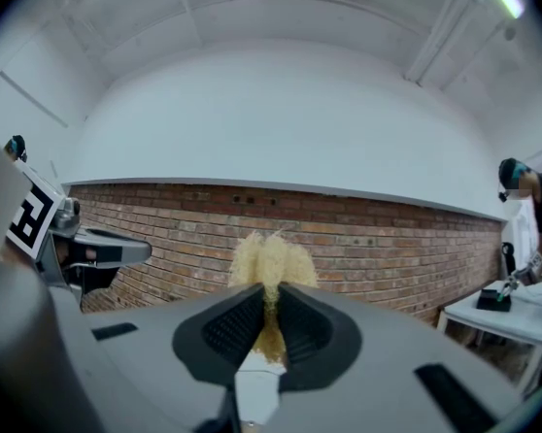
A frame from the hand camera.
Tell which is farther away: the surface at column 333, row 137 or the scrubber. The surface at column 333, row 137 is further away.
